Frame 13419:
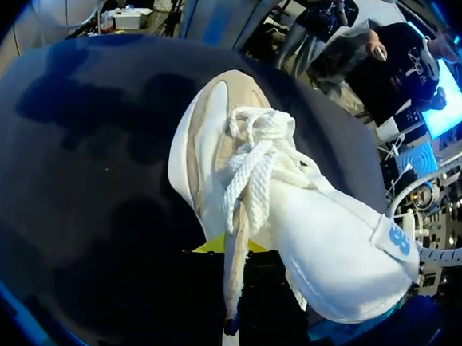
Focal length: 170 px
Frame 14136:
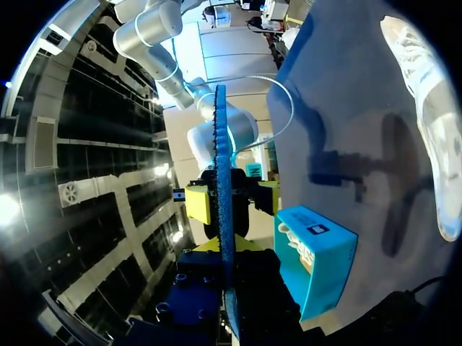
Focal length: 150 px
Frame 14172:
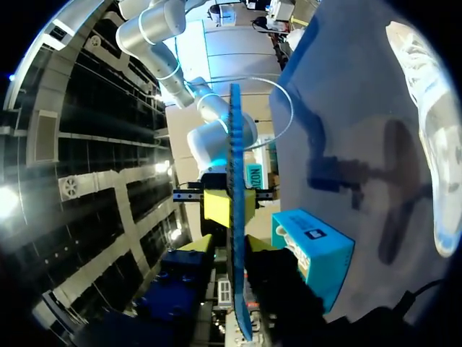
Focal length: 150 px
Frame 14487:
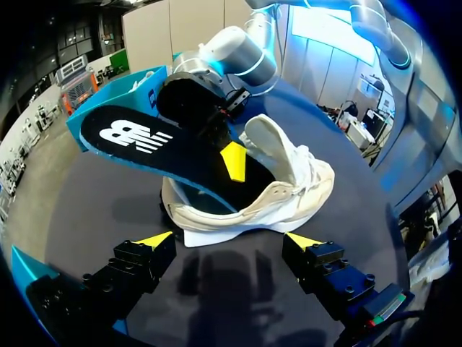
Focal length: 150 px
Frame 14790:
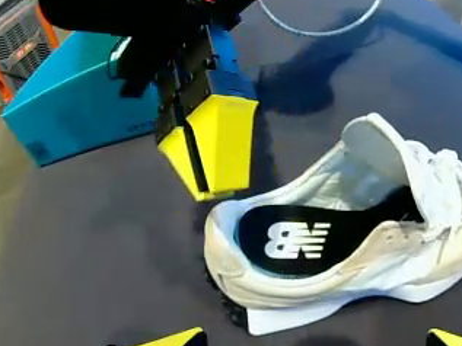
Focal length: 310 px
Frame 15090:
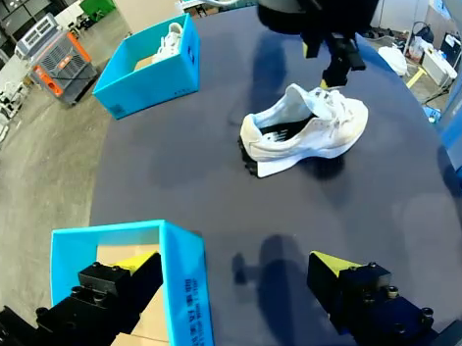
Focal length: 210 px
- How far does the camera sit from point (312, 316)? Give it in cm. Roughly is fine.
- Approx. 27cm
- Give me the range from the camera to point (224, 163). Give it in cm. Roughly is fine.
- Approx. 44cm
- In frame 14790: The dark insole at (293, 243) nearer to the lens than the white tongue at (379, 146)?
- No
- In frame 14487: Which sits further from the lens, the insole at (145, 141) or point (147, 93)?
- Point (147, 93)
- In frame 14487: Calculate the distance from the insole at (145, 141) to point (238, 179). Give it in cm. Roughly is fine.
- Approx. 9cm
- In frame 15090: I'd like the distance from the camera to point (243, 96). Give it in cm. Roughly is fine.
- Approx. 52cm
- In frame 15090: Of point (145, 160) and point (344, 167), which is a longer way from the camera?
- Point (145, 160)
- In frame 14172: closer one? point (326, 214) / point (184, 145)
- Point (326, 214)
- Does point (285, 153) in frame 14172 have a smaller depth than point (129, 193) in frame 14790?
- No
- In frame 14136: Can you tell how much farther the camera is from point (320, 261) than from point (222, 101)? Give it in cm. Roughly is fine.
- Approx. 17cm
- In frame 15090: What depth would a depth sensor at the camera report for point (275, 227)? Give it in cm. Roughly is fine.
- Approx. 36cm
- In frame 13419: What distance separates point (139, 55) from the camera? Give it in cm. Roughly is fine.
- Approx. 25cm
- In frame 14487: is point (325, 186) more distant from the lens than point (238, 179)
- Yes
